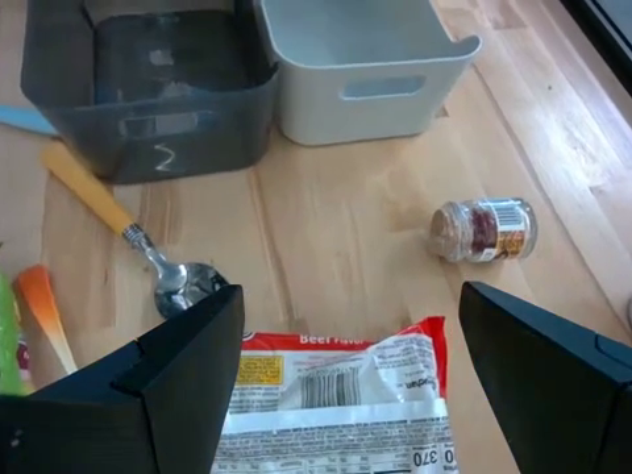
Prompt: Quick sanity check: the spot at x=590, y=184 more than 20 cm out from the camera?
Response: yep

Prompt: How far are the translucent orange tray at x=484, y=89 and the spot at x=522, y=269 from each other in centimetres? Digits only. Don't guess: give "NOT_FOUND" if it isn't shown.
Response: NOT_FOUND

